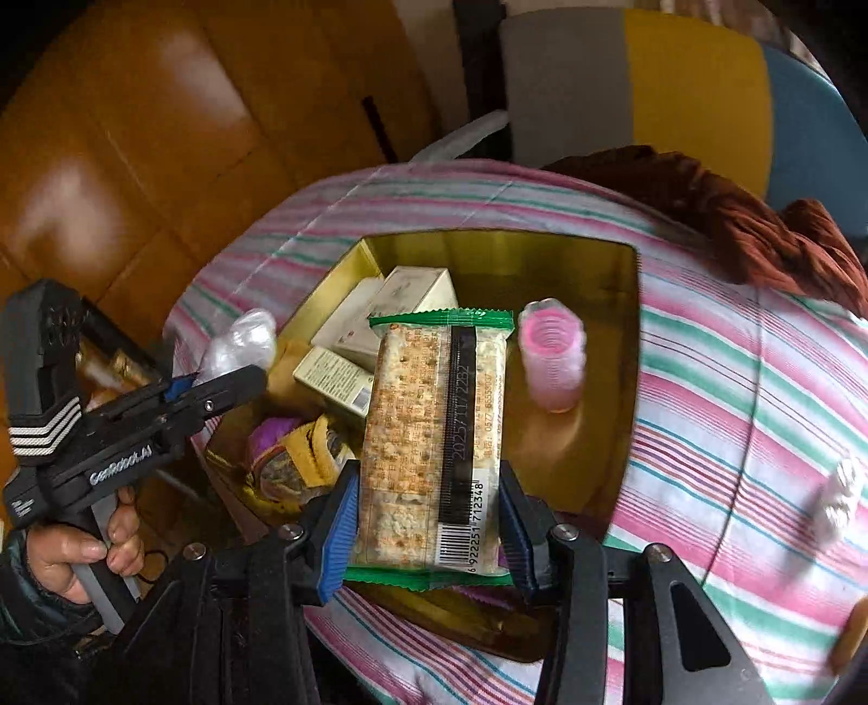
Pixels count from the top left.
width of the cracker packet at 435,415? I need it in mm.
=> 46 millimeters.
Guess how far the cracker packet at 435,415 is from the lens. I need it in mm.
=> 114 millimeters.
